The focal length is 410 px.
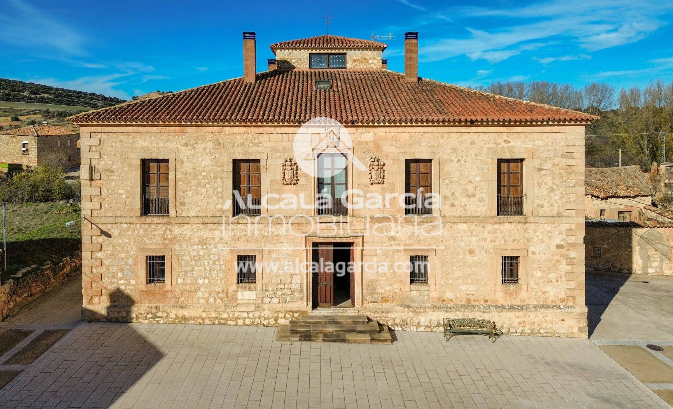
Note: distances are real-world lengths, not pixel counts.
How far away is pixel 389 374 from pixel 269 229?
229 inches

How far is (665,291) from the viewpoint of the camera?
59.5 ft

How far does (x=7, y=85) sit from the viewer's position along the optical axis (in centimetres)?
7444

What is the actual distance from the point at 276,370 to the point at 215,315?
3651mm

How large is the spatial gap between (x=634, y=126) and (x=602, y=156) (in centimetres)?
381

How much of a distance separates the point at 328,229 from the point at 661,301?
1444cm

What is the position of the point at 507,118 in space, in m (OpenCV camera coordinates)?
(5.46, -2.77, 12.99)

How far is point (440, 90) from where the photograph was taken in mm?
15867

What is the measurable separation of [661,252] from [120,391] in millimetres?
24198

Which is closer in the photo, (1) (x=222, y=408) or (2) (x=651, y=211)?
(1) (x=222, y=408)

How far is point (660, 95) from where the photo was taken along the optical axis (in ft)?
137

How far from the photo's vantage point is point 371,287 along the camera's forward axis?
44.3ft

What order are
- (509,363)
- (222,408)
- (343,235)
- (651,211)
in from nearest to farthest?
(222,408), (509,363), (343,235), (651,211)

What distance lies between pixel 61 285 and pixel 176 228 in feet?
25.6

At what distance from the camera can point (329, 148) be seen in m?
13.4

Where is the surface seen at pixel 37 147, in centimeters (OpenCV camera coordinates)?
(-2631, -501, 3581)

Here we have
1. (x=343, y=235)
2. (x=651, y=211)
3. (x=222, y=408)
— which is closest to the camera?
(x=222, y=408)

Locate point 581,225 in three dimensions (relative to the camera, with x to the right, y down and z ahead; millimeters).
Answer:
(7977, 683, 13227)

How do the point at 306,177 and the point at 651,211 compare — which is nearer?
the point at 306,177

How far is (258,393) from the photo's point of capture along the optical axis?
32.0 ft

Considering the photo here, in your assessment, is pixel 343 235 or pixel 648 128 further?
pixel 648 128

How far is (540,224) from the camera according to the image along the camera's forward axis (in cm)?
1334

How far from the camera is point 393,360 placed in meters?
11.5
